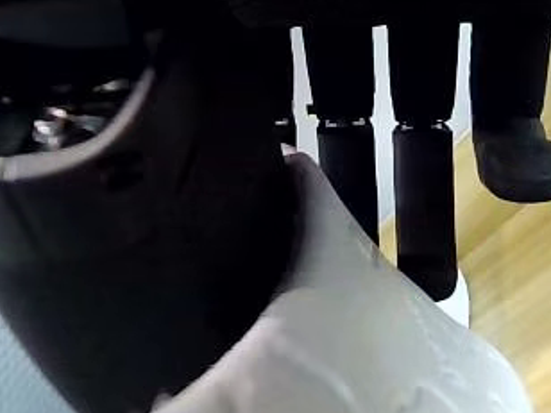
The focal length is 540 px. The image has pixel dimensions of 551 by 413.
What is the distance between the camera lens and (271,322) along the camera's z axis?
0.063 m

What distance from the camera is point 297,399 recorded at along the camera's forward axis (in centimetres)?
5.8

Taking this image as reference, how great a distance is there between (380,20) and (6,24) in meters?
0.050

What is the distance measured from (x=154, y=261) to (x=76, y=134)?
0.65 inches

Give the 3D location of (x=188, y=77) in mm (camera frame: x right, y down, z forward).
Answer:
(-9, -14, 59)

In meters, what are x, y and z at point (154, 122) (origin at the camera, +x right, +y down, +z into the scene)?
(-0.012, -0.009, 0.056)

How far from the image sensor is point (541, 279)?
1.112 ft

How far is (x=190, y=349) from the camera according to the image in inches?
2.85

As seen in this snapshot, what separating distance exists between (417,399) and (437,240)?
0.232 ft

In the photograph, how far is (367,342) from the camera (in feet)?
0.220

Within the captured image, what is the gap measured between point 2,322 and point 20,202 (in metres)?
0.025

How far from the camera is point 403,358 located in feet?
0.226

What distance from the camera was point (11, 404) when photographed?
0.069m

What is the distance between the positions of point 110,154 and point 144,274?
0.053 ft

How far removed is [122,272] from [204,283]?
1.0 centimetres

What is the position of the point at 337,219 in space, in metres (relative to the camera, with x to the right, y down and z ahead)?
(0.009, 0.002, 0.080)

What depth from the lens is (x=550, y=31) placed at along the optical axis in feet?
0.358

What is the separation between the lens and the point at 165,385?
0.239 ft
